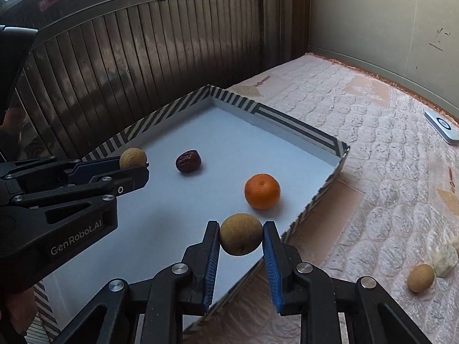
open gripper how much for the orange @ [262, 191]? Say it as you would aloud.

Three centimetres

